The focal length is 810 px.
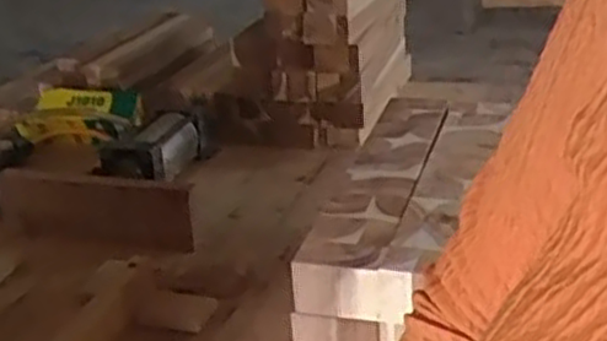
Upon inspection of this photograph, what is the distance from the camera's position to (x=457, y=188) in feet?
2.179

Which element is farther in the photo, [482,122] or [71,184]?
[71,184]

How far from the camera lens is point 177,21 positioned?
152.5cm

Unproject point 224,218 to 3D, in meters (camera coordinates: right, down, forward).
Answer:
(-0.098, 0.060, 1.006)

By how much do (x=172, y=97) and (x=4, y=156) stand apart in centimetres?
25.9

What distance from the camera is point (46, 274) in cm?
90.0

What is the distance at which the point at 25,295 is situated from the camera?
0.875 m

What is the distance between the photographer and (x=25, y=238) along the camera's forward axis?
0.945 metres

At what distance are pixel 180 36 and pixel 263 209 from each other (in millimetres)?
572

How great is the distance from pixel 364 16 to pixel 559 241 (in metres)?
0.917

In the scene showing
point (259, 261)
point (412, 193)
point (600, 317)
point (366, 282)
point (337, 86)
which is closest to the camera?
point (600, 317)

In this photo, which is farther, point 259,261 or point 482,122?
point 259,261

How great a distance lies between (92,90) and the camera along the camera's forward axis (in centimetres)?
126.1

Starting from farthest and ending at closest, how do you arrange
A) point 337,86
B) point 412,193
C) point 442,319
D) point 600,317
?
point 337,86, point 412,193, point 442,319, point 600,317

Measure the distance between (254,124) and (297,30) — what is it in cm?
16.1

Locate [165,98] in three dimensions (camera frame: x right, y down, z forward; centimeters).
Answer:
(-21.1, -11.0, 123.8)

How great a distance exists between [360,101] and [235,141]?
19.2 cm

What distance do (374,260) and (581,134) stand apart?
33.1 cm

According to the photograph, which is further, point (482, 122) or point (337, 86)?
point (337, 86)

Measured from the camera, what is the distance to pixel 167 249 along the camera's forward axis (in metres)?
0.935

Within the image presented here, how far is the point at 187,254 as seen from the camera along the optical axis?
936 mm

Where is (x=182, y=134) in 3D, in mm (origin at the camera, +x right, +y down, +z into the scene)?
(-164, -49, 1102)

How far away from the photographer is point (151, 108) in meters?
1.209
